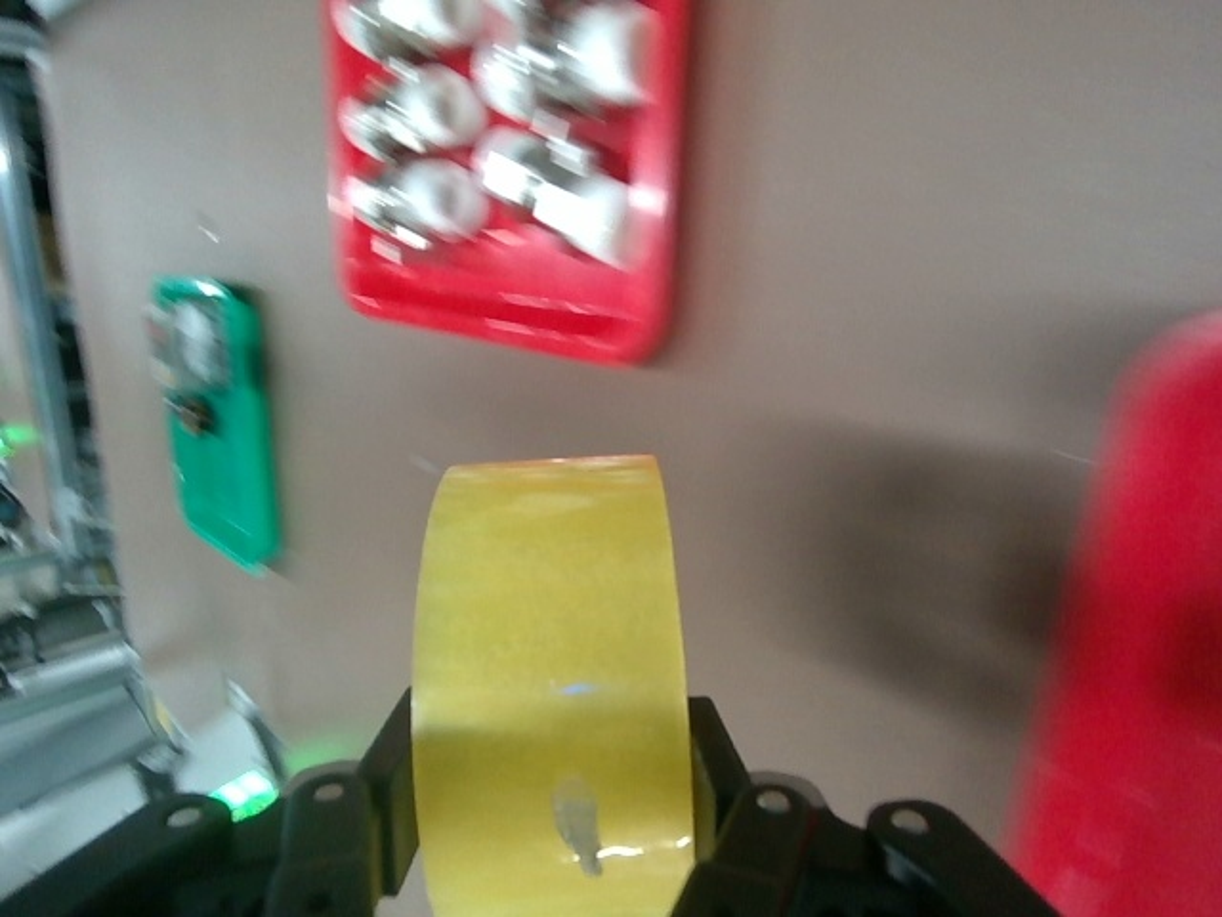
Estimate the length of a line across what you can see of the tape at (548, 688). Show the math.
True size ≈ 4.8 cm
Edge pixels: (412, 696), (685, 684)
Size in the image = sqrt((685 - 412)^2 + (696 - 684)^2) = 273 px
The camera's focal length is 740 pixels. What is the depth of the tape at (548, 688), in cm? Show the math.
Depth = focal length * true size / size in the image = 740 * 4.8 / 273 = 13.0 cm
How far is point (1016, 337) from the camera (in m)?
0.28
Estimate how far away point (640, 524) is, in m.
0.14
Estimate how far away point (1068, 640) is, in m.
0.29
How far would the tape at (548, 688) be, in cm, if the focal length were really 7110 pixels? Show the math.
Depth = focal length * true size / size in the image = 7110 * 4.8 / 273 = 125.0 cm
